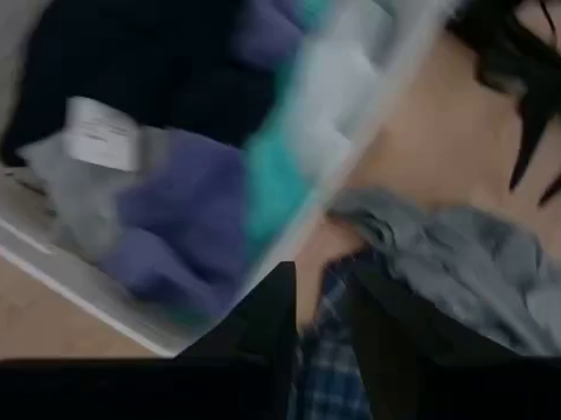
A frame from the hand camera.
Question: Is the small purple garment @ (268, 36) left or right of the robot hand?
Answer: Left

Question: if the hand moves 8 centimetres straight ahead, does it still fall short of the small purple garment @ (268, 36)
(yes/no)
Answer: Yes

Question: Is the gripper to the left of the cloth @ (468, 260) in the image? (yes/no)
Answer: Yes

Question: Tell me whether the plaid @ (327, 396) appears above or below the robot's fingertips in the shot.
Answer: Below

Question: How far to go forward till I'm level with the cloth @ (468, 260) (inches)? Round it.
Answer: 10 inches

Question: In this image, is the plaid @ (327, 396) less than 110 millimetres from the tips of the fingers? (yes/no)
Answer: No

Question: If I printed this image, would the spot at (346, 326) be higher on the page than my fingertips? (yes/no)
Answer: No

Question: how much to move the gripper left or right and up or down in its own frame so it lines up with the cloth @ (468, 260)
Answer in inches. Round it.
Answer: Right by 7 inches, down by 5 inches

